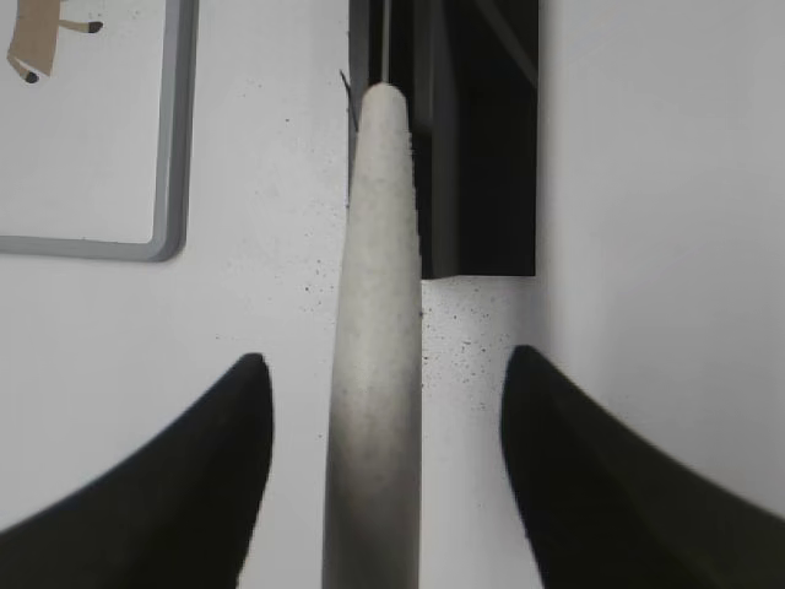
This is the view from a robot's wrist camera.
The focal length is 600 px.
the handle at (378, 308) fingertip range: 2 cm
